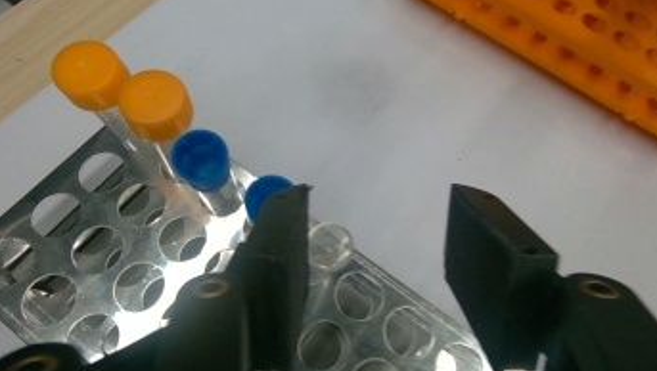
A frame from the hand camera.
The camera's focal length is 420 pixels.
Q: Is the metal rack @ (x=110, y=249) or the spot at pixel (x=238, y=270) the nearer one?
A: The spot at pixel (x=238, y=270).
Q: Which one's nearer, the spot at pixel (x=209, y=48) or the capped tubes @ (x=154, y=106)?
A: The capped tubes @ (x=154, y=106).
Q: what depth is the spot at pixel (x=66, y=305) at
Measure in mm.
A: Approximately 158 millimetres.
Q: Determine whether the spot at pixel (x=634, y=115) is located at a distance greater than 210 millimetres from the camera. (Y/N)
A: Y.
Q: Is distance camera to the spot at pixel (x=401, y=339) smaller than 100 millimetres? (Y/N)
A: N.
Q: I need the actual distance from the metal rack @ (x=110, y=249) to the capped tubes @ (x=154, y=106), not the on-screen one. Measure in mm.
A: Approximately 69 millimetres.
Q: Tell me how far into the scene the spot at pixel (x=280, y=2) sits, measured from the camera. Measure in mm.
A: Approximately 314 millimetres.
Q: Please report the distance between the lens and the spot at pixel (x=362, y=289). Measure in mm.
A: Approximately 164 millimetres.
